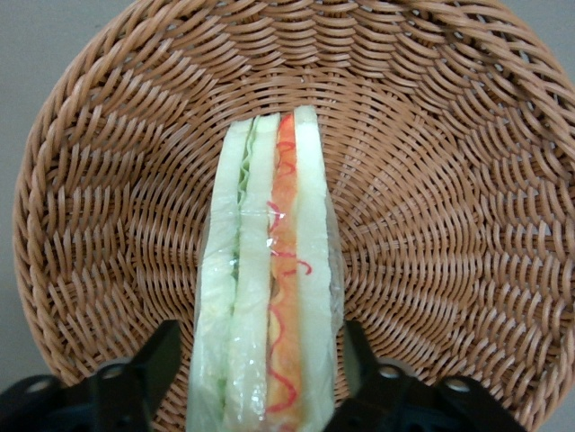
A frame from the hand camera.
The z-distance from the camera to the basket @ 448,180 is 19.7 cm.
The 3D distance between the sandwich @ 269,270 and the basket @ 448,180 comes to 12.6 cm.
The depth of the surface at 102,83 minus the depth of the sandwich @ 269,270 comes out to 3.0 cm.
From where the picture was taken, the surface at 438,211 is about 20.1 cm away.
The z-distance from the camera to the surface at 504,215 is 19.4 cm.
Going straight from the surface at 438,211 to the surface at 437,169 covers 2.4 cm.
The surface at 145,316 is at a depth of 22.7 cm.
